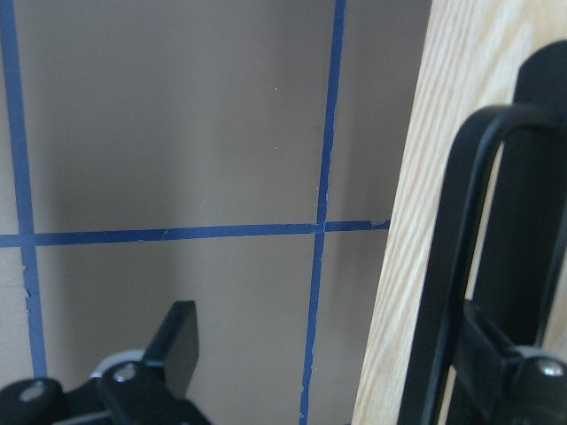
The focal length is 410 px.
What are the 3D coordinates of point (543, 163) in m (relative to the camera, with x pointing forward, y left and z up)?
(0.139, -0.085, 0.016)

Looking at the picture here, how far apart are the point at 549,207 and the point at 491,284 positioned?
33 mm

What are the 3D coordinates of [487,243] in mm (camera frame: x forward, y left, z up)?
(152, -72, -12)

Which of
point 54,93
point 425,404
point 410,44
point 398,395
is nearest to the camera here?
point 425,404

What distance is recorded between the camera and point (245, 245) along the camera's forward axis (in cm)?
36.9

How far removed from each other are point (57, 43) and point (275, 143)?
6.82 inches

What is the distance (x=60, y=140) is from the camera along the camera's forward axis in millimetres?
301

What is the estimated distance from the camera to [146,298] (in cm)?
35.2

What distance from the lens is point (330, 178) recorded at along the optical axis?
0.379m

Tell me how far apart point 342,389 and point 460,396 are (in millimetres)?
324

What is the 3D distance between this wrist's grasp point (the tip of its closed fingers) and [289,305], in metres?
0.247

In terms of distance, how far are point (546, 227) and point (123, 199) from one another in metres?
0.287

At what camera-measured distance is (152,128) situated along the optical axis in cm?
31.9

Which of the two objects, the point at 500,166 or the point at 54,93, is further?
the point at 54,93

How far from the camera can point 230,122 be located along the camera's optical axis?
33.7 centimetres

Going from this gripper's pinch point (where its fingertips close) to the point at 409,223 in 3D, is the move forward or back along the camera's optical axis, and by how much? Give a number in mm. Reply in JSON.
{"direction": "forward", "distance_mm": 56}

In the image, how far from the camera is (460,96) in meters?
0.190

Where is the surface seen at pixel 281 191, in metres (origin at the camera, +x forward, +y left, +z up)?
(0.367, 0.008, 0.017)

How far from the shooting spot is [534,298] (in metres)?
0.140

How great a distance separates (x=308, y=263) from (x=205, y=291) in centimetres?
9.9

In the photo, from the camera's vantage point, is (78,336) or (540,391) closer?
(540,391)

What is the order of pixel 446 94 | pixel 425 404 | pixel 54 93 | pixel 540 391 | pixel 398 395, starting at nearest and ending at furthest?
1. pixel 540 391
2. pixel 425 404
3. pixel 446 94
4. pixel 398 395
5. pixel 54 93

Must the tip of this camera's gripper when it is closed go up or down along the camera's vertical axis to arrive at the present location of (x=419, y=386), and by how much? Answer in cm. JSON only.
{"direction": "down", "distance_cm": 2.1}

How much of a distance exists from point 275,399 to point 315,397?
4.5 cm

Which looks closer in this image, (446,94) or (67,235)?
(446,94)

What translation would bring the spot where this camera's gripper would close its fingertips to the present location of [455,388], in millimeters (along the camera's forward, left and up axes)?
(-8, -49, -26)

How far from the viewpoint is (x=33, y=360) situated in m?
0.335
